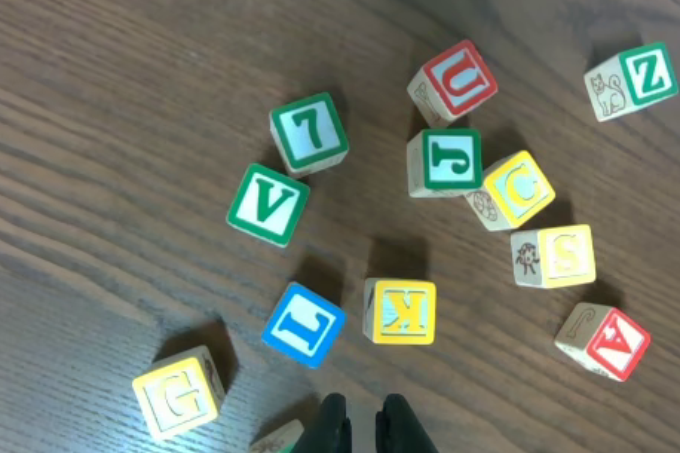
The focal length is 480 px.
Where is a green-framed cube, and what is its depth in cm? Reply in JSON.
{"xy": [308, 132], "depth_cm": 22.4}
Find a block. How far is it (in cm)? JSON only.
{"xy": [453, 85], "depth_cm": 23.6}
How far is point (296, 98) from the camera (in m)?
0.253
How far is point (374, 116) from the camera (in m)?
0.260
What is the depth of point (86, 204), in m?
0.236
